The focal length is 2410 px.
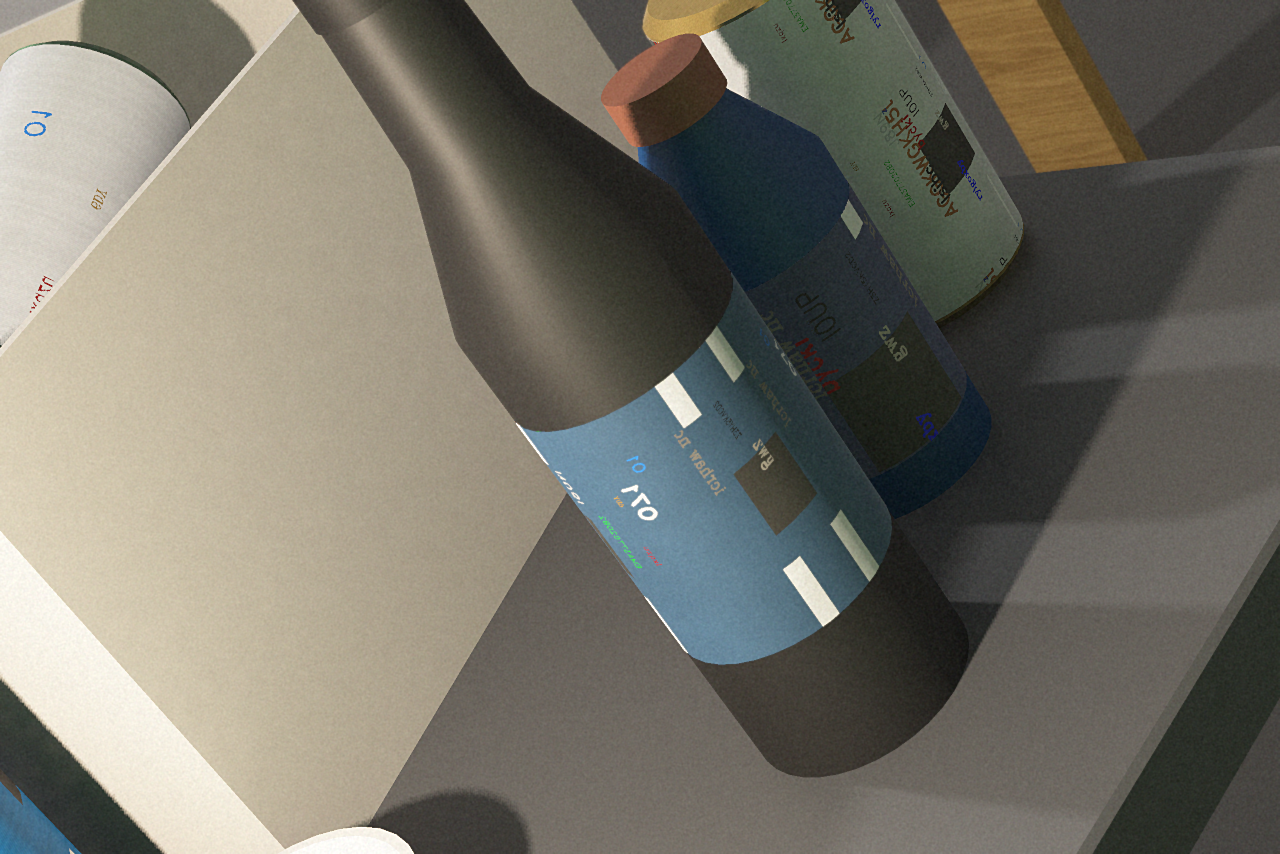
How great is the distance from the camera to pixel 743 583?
0.550 m

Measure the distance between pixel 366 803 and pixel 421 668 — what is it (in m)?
0.046

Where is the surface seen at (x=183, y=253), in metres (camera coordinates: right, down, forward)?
(-0.125, -0.048, 0.662)

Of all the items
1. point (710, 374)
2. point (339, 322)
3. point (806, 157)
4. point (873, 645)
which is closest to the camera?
point (710, 374)

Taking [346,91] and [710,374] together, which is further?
[346,91]

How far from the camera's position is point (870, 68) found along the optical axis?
0.679m

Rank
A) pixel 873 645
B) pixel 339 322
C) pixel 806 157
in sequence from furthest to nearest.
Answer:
pixel 339 322 > pixel 806 157 > pixel 873 645

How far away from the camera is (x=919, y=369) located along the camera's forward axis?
0.638 meters

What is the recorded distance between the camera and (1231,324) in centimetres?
63.6

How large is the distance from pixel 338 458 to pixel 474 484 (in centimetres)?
5.6

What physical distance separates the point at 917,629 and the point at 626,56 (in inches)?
131.11

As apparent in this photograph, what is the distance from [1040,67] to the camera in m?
2.546

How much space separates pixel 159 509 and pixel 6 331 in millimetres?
131

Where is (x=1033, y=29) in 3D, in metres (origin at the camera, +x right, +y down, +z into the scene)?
(0.410, -0.414, 2.512)

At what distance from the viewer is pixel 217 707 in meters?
0.645

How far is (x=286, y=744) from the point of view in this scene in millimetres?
661

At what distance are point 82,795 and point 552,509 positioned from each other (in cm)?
17.2

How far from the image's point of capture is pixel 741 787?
1.959ft

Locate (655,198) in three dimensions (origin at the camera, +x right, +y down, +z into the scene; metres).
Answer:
(0.003, -0.050, 0.527)

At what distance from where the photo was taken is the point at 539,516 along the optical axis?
75.6 cm

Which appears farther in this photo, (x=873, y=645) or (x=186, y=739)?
(x=186, y=739)

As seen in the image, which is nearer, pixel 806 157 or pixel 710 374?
pixel 710 374

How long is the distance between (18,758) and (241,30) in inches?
12.21
